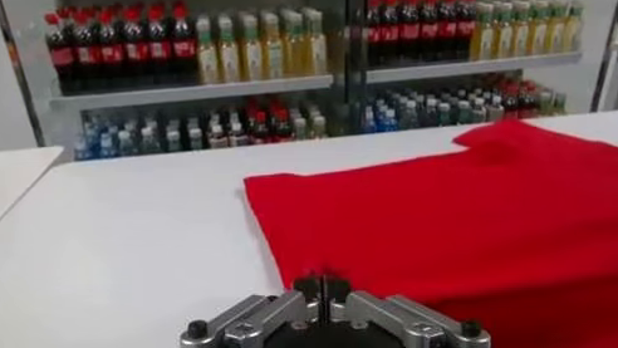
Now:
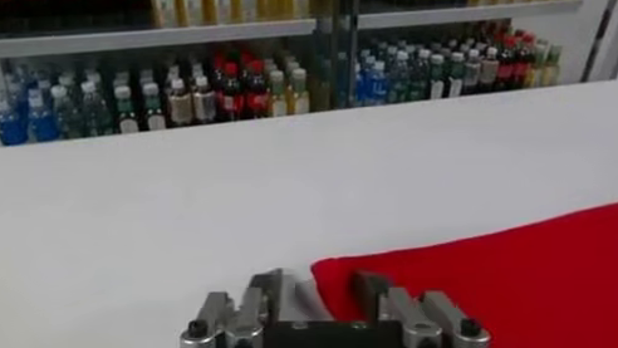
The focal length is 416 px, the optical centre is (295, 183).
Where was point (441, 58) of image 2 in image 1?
[448, 106]
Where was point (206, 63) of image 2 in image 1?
[242, 112]
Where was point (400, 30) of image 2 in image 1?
[410, 83]
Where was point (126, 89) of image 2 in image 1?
[176, 133]
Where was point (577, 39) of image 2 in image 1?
[584, 87]
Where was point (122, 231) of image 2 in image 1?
[159, 200]
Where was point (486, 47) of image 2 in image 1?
[492, 95]
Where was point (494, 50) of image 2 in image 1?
[498, 99]
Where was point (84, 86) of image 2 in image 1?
[144, 130]
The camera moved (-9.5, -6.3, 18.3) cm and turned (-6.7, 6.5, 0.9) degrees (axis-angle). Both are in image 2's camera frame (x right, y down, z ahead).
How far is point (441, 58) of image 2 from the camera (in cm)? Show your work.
In image 1: (448, 106)
Lens distortion: small
Without the rotation = (448, 106) rotated by (6.7, -6.5, -0.9) degrees = (398, 56)
Parallax in x = 398 - 441 = -43 px
Pixels from centre = 398 - 295 = 103 px
Depth = (focal length * move right - pixels from centre * move ahead) / parallax = (416 * (-9.5) - 103 * 18.3) / (-43) = (-3952 - 1884.9) / (-43) = -5836.9 / (-43) = 135.7 cm
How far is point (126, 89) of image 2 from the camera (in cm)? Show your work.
In image 1: (176, 133)
Lens distortion: small
Without the rotation = (176, 133) rotated by (6.7, -6.5, -0.9) degrees = (118, 82)
Parallax in x = 118 - 126 = -8 px, too small to triangulate
Depth: about 111.5 cm
